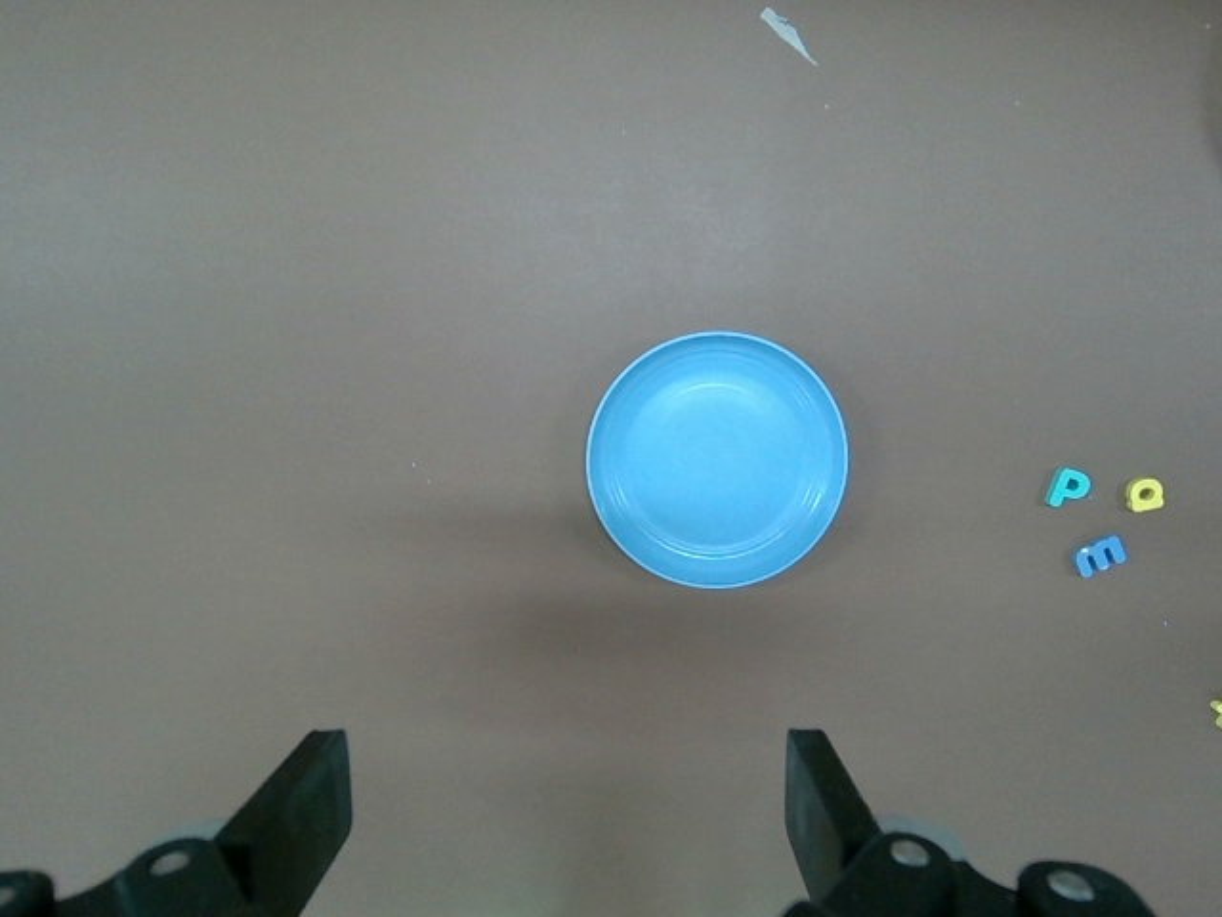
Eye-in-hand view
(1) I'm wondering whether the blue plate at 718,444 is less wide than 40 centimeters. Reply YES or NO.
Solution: YES
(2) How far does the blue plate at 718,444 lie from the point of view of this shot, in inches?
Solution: 22.7 inches
